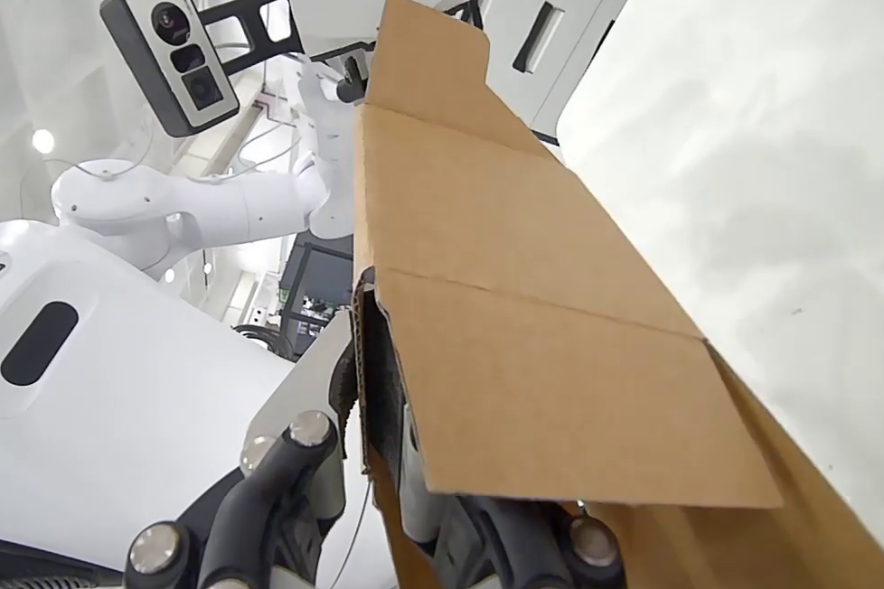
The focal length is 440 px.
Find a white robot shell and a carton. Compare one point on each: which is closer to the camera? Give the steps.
White robot shell: at (66, 437), depth: about 28.0 cm
Carton: at (548, 368), depth: about 9.8 cm
Depths: 9.8 < 28.0
Closer: carton
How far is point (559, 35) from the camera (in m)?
0.78
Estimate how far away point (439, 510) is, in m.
0.09
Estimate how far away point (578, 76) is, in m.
0.84
